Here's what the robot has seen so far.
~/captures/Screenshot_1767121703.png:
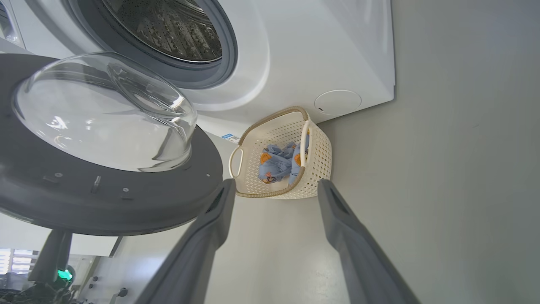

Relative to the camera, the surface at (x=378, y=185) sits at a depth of 424mm.
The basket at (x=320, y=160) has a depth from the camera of 475mm.
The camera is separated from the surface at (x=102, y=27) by 415mm.
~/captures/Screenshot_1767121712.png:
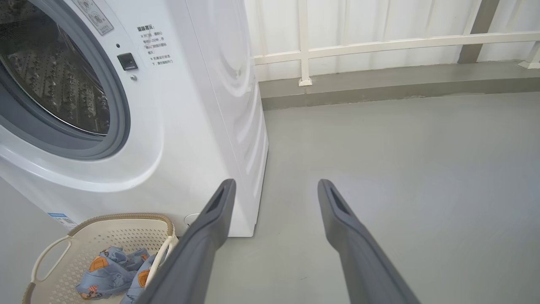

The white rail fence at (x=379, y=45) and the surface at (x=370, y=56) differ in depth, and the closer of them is the white rail fence at (x=379, y=45).
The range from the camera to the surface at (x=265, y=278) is 450mm.
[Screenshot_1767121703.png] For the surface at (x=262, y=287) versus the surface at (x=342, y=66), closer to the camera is the surface at (x=342, y=66).
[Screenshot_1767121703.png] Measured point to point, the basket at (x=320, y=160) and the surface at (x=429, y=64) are 308mm apart.
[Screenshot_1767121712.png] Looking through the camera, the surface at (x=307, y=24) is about 950mm away.
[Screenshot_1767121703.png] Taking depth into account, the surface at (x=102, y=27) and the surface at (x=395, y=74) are 655mm apart.
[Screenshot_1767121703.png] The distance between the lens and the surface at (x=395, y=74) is 484mm.
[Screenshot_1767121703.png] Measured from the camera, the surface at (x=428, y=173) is 365mm away.
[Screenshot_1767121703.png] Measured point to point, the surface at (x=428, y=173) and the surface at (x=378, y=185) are 91mm apart.
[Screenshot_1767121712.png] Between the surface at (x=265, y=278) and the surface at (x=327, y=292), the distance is 132mm.
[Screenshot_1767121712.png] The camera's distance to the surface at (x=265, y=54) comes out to 1062mm.
